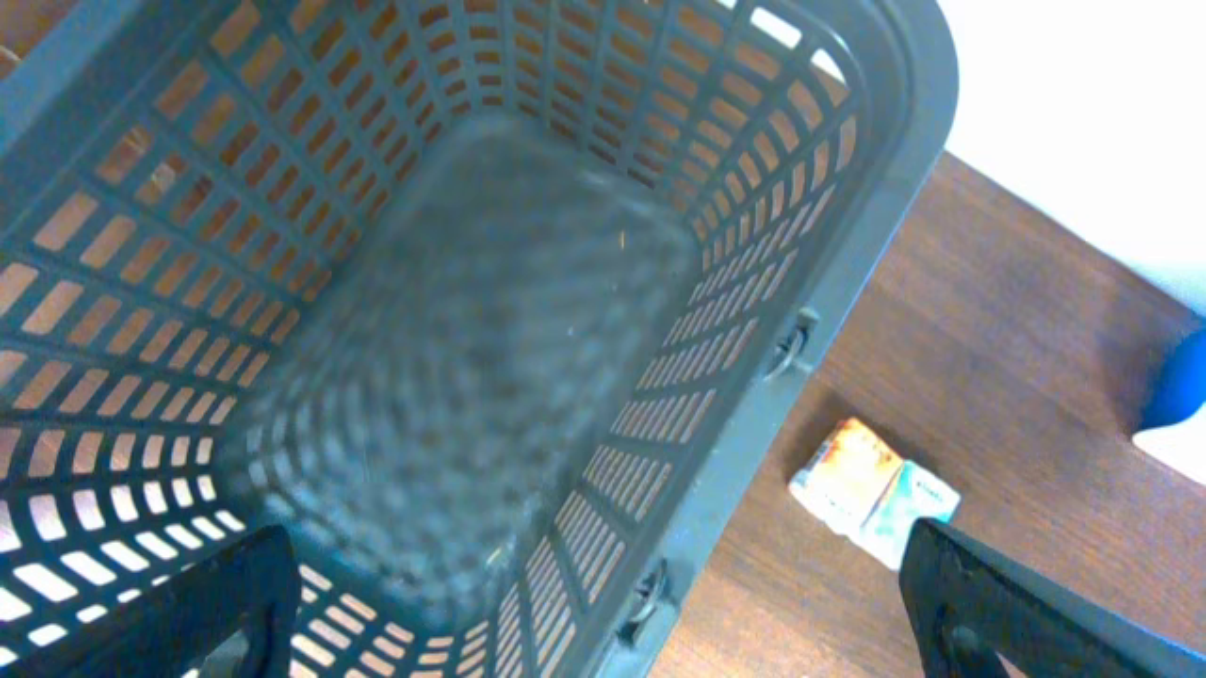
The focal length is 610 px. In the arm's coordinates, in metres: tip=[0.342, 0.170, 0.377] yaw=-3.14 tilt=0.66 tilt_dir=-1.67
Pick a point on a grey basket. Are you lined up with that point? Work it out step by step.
Grey basket: at (496, 430)
Spot straight below the gripper: (563, 484)
Gap right in the image ≈ -0.051 m
Gap up in the image ≈ 0.039 m
Image right, in the arm's axes = (cos(yaw), sin(yaw)) = (cos(-3.14), sin(-3.14)) = (-1.000, -0.002)
Image up, in the arm's axes = (-sin(yaw), cos(yaw)) = (0.002, -1.000)
Move = gap right × image right + gap up × image up = -0.051 × (-1.000, -0.002) + 0.039 × (0.002, -1.000) = (0.051, -0.039) m
Goal = tip + move = (0.342, 0.170) + (0.051, -0.039) = (0.393, 0.131) m
Length of the move = √(0.051² + (-0.039)²) = 0.064 m
Lined up (within 0.02 m)? 0.064 ≥ 0.02, so no
